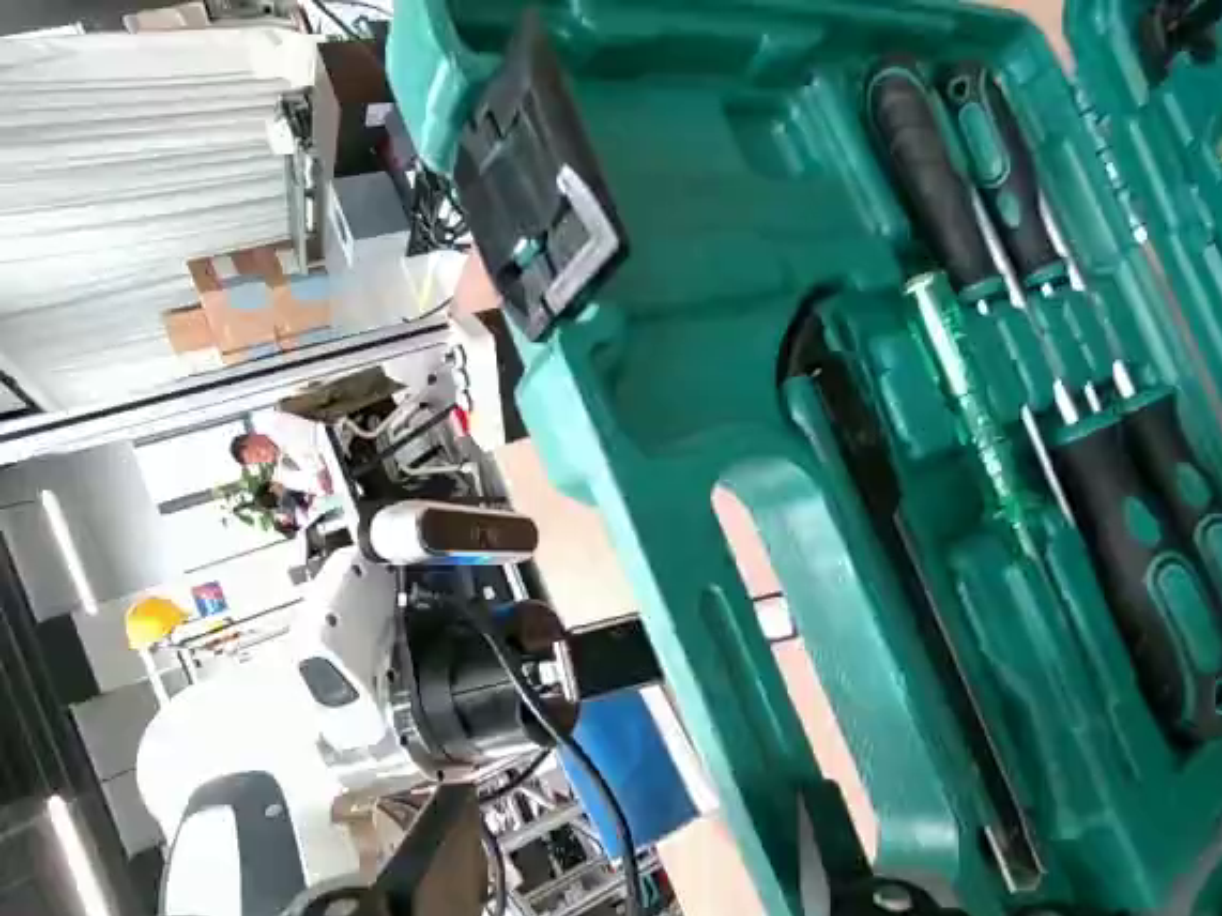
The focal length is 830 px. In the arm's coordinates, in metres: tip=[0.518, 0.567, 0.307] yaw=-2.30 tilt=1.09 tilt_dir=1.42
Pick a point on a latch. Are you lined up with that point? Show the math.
Latch: pixel (536, 191)
Where the gripper would land if lowered vertically: (968, 632)
Error right in the picture ≈ -0.067 m
Error up in the picture ≈ 0.094 m
Picture right, in the arm's axes = (cos(yaw), sin(yaw)) = (cos(-2.30), sin(-2.30)) = (-0.666, -0.746)
Picture up, in the arm's axes = (-sin(yaw), cos(yaw)) = (0.746, -0.666)
Move = error right · picture right + error up · picture up = -0.067 · (-0.666, -0.746) + 0.094 · (0.746, -0.666) = (0.115, -0.013) m
Goal = tip + move = (0.518, 0.567) + (0.115, -0.013) = (0.633, 0.554) m
Distance to move = √(0.115² + (-0.013)²) = 0.116 m
Lined up (within 0.02 m)? 0.116 ≥ 0.02, so no
